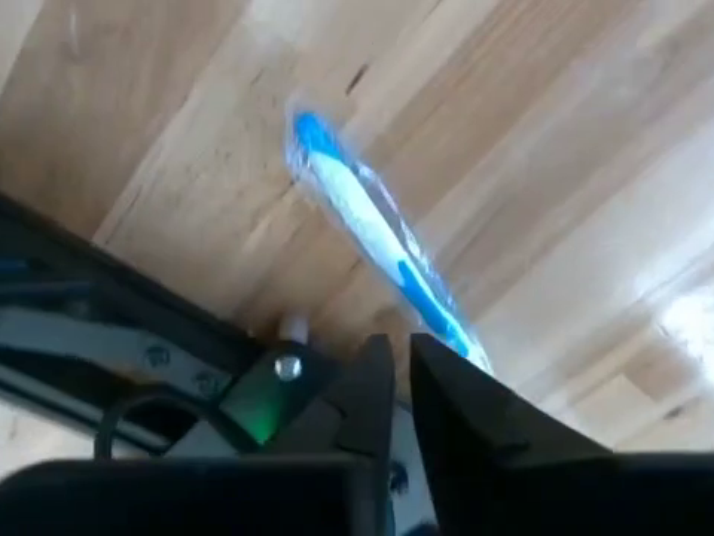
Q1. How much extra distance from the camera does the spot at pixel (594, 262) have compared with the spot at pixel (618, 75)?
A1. about 4.1 centimetres

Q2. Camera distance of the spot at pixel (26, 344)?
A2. about 15.4 centimetres

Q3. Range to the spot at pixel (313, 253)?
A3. about 18.5 centimetres

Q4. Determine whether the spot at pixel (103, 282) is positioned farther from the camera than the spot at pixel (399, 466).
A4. no

